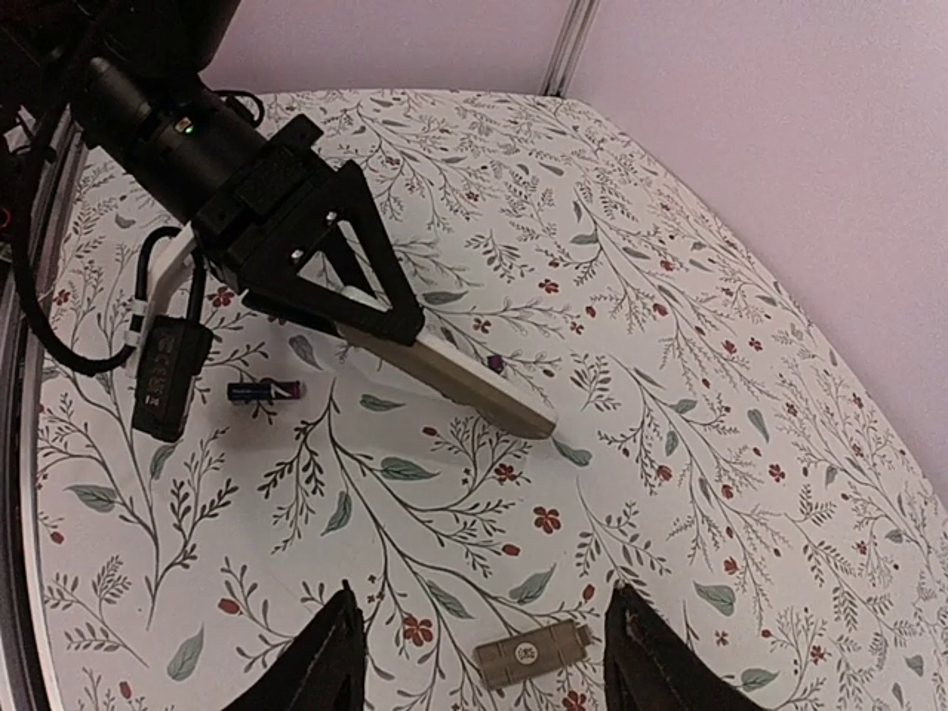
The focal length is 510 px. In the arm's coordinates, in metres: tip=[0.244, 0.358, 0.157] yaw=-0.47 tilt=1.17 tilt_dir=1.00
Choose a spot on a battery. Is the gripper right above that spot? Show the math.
Battery: pixel (268, 391)
Going straight down, the gripper lands at: (407, 670)
Gap right in the picture: about -0.090 m
Gap up in the picture: about 0.142 m
Picture right, in the arm's axes = (cos(yaw), sin(yaw)) = (cos(-0.47), sin(-0.47)) = (0.892, -0.453)
Picture up, in the arm's axes = (-sin(yaw), cos(yaw)) = (0.453, 0.892)
Move = gap right * picture right + gap up * picture up = -0.090 * (0.892, -0.453) + 0.142 * (0.453, 0.892) = (-0.016, 0.167) m
Target = tip + move = (0.244, 0.358) + (-0.016, 0.167) = (0.228, 0.525) m
Length of the move = sqrt((-0.016)^2 + 0.167^2) = 0.168 m
Lined up (within 0.02 m)? 0.168 >= 0.02, so no
